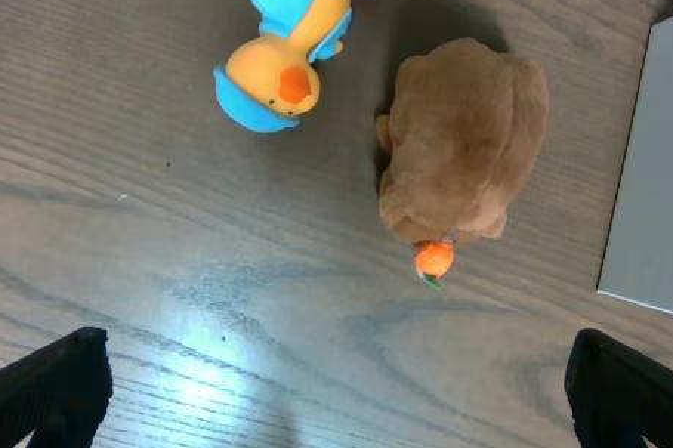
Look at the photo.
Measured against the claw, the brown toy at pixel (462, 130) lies right.
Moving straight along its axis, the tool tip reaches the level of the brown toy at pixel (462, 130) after 14.2 centimeters.
